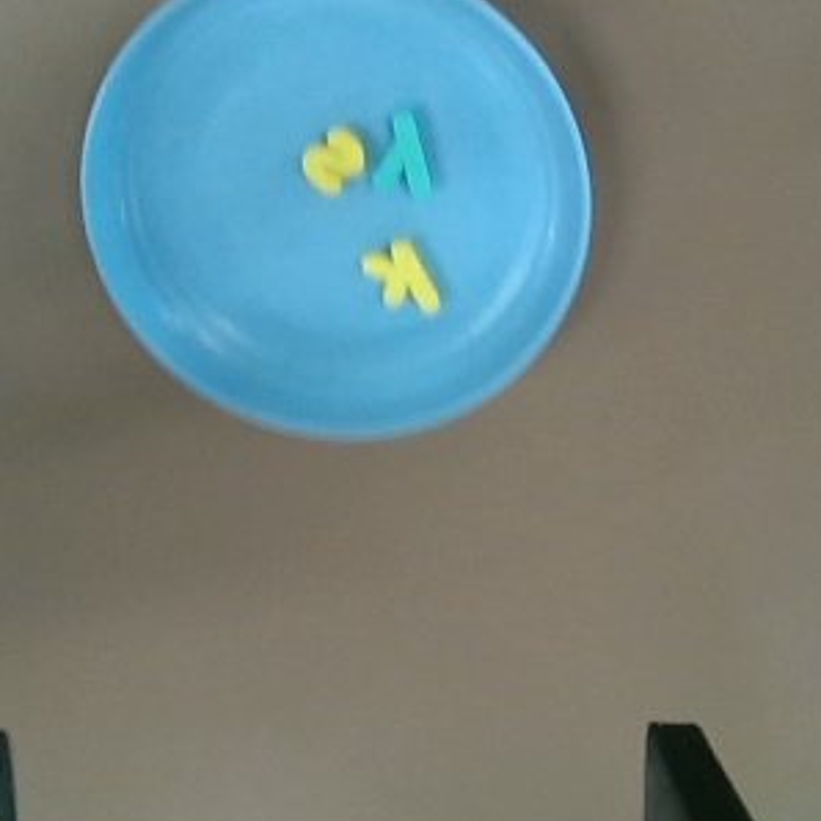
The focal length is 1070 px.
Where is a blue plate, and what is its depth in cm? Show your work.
Position in the image: (274, 290)
Endpoints: (84, 192), (588, 192)
Apparent size = 588 - 84 = 504 px
Actual size ≈ 19.5 cm
Depth = focal length × actual size / apparent size = 1070 × 19.5 / 504 = 41.4 cm
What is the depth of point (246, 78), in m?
0.410
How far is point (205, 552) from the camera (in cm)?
52.3
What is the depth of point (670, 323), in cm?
45.2
